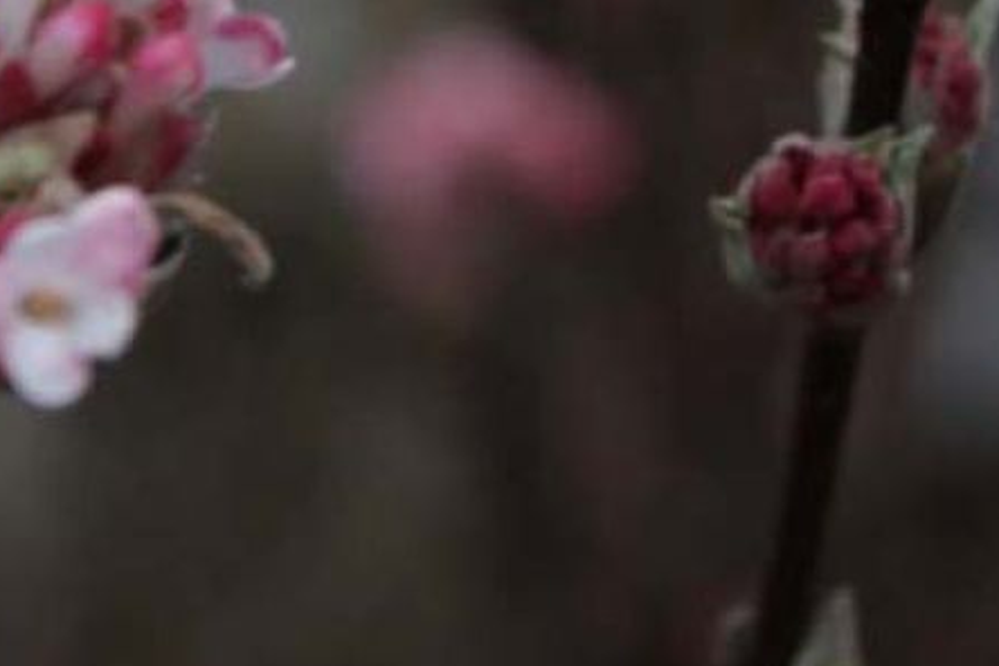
[request] Which is further into the scene, the spot at pixel (7, 104) or the spot at pixel (750, 655)? Format: JSON
[reply] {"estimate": "spot at pixel (750, 655)"}
[request] What depth would a depth sensor at the camera report for the spot at pixel (844, 176)? Answer in m. Format: JSON
[reply] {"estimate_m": 0.338}
[request] What's the depth of the pink bud @ (817, 226) in this frame? Answer in m. Format: JSON
[reply] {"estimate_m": 0.338}
[request] What's the range from the camera to the viburnum flower @ (1, 82)? Answer in m. Format: JSON
[reply] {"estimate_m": 0.319}
[request] Kindly provide the distance between the pink bud @ (817, 226) and the viburnum flower @ (1, 82). Answer in m. Format: JSON
[reply] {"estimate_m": 0.054}
[request] How much distance separates the camera from the spot at pixel (66, 302)? Answer in m. Format: JSON
[reply] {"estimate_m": 0.303}
